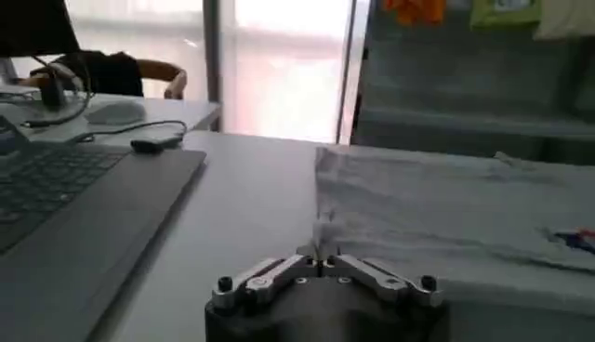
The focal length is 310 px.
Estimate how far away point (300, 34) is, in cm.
150.3
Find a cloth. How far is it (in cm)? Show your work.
Position in the image: (461, 220)
Edges: (318, 209), (563, 236)
Size in the image = √((563 - 318)² + (236 - 209)²) = 246 px
Physical size ≈ 27.0 cm
Depth = focal length × physical size / size in the image = 310 × 27.0 / 246 = 34.0 cm
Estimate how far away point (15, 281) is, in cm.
21.8
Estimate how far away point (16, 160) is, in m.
0.380
